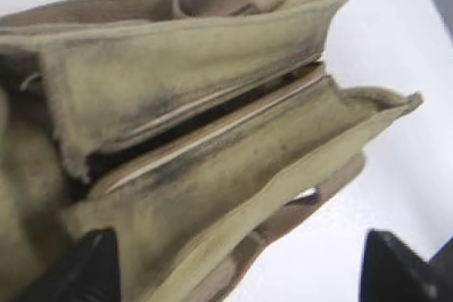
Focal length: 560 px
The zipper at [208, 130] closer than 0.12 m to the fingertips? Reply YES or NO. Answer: YES
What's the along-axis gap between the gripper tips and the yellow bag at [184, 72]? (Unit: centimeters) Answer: 8.8 cm
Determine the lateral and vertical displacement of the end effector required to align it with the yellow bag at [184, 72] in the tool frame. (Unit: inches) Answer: left: 0.7 in, up: 0.9 in
